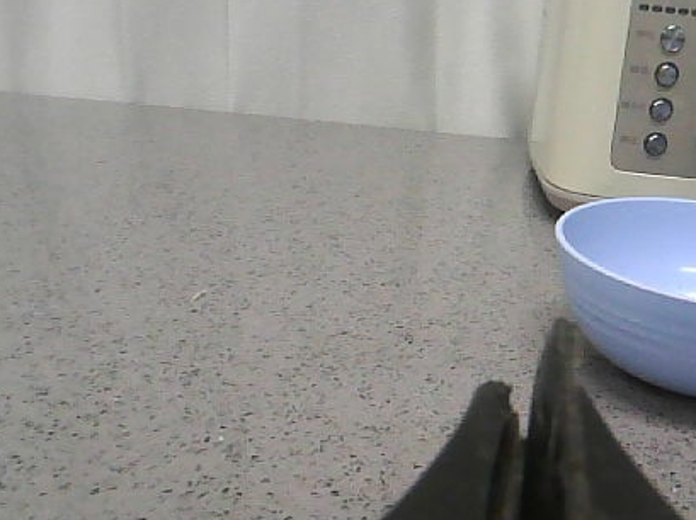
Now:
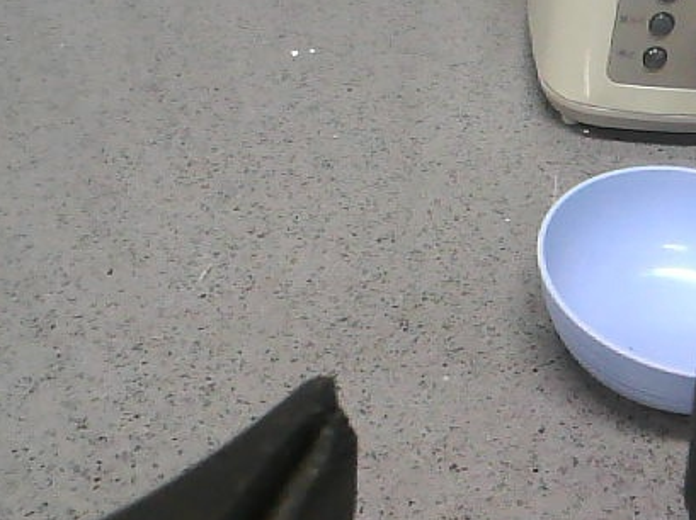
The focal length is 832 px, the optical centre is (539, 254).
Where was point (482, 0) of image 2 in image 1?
[484, 157]
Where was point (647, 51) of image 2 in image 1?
[648, 137]
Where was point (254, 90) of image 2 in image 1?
[263, 192]
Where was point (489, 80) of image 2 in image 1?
[492, 198]
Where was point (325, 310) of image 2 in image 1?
[325, 325]
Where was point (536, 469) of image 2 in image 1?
hidden
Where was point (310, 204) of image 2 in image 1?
[313, 259]
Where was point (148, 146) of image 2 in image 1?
[152, 218]
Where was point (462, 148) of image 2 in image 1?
[467, 234]
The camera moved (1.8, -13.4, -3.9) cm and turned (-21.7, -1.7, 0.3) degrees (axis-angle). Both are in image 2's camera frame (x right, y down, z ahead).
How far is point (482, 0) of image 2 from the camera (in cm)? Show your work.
In image 1: (484, 157)
Lens distortion: small
With the camera's turn undone = (484, 157) rotated by (21.7, 1.7, -0.3) degrees = (502, -194)
Parallax in y = -194 - 0 = -194 px
Pixels from centre = -194 - 254 = -448 px
Depth = (focal length · move down - pixels from centre · move ahead) / parallax = (832 · (-13.4) - (-448) · (-3.9)) / (-194) = (-11148.8 - 1747.2) / (-194) = -12896 / (-194) = 66.5 cm
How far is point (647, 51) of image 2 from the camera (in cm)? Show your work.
In image 1: (648, 137)
Lens distortion: small
With the camera's turn undone = (648, 137) rotated by (21.7, 1.7, -0.3) degrees = (689, -223)
Parallax in y = -223 - 51 = -274 px
Pixels from centre = -223 - 254 = -477 px
Depth = (focal length · move down - pixels from centre · move ahead) / parallax = (832 · (-13.4) - (-477) · (-3.9)) / (-274) = (-11148.8 - 1860.3) / (-274) = -13009.1 / (-274) = 47.5 cm
